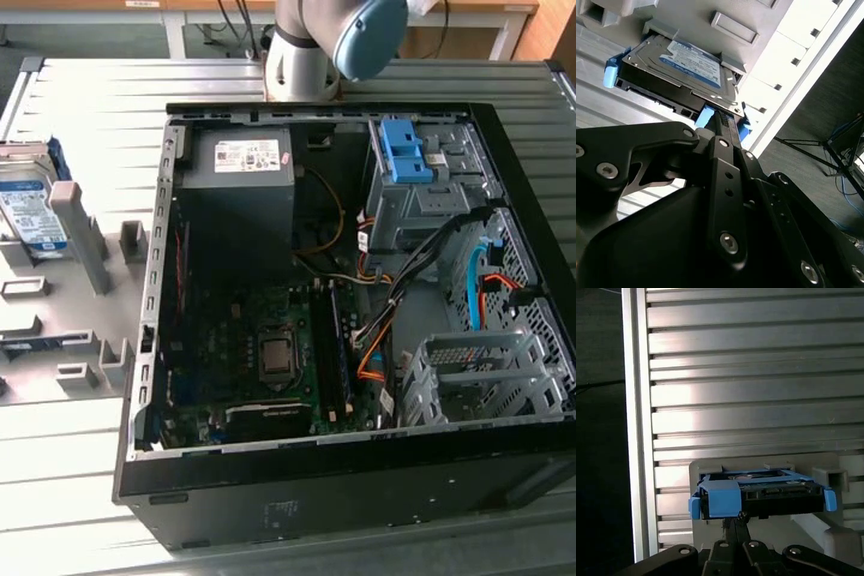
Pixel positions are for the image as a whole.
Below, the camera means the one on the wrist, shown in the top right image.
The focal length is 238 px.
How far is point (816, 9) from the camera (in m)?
0.28
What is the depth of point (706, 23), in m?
0.28
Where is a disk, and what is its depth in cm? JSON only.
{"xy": [690, 63], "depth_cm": 22.7}
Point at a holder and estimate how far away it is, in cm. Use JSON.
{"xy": [765, 90], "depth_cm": 33.6}
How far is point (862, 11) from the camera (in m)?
0.28
